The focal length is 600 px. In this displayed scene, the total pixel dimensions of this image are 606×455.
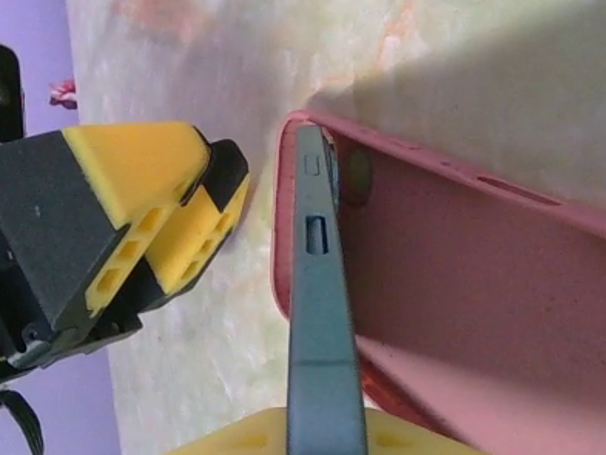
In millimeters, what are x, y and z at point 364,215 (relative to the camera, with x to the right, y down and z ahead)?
(18, -4, 176)

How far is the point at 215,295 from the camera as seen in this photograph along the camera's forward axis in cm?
30.3

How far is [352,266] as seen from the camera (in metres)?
0.184

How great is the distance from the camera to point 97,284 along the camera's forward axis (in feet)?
0.602

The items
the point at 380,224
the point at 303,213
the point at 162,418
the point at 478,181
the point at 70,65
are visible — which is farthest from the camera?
the point at 70,65

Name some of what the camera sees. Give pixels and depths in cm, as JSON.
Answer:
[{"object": "pink case", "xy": [557, 329], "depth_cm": 12.4}, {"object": "phone", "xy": [324, 329], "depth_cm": 7.6}]

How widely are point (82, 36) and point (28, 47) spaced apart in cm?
18.3

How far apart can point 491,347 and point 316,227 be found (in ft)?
0.210

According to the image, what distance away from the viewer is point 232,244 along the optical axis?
276 mm

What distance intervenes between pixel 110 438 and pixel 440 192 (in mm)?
598

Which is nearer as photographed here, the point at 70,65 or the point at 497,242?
the point at 497,242

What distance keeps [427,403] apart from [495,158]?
0.069 metres

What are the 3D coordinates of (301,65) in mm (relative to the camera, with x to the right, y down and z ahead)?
(0, -57, 209)

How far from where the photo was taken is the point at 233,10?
0.252 metres

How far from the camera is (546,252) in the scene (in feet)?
0.406

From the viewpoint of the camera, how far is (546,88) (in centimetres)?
12.3

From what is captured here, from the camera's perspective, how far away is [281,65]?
8.71 inches

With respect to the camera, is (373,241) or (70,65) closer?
(373,241)
